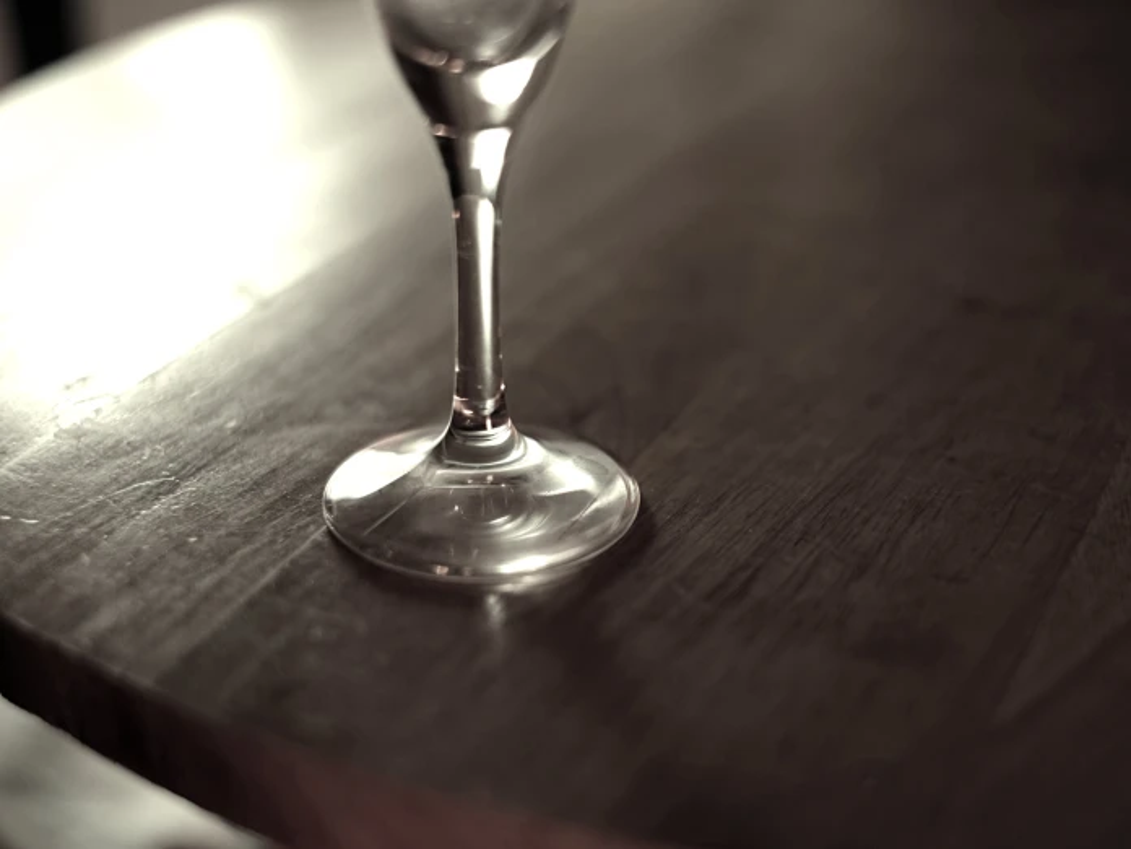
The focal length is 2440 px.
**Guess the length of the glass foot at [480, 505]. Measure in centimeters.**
6.5

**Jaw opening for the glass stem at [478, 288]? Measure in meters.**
0.008

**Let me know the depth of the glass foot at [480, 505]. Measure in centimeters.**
50.6

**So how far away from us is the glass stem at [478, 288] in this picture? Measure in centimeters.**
50.5

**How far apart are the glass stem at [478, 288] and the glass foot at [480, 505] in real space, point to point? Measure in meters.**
0.045

